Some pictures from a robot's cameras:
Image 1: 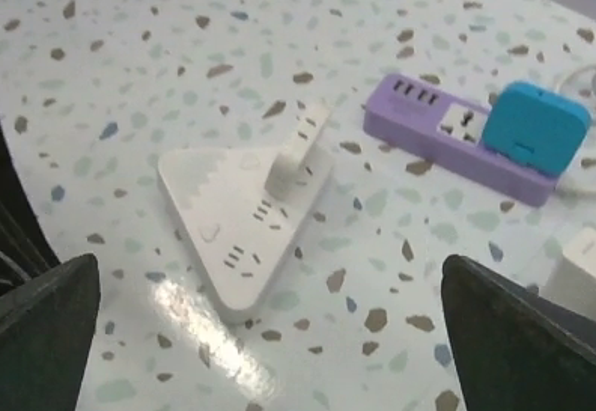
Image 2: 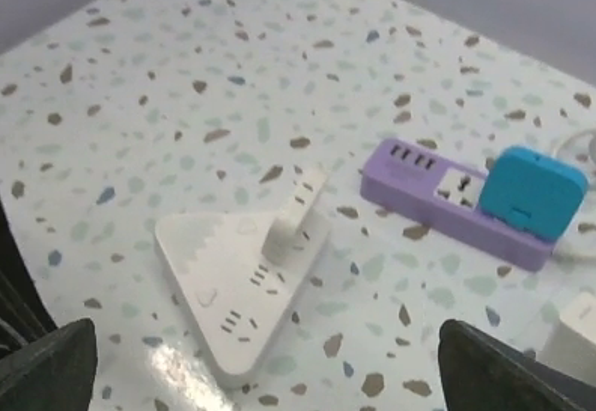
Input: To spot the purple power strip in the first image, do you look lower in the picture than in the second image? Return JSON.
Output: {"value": "no"}
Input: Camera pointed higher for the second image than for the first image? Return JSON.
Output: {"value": "yes"}
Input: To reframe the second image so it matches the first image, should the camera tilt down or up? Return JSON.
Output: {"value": "down"}
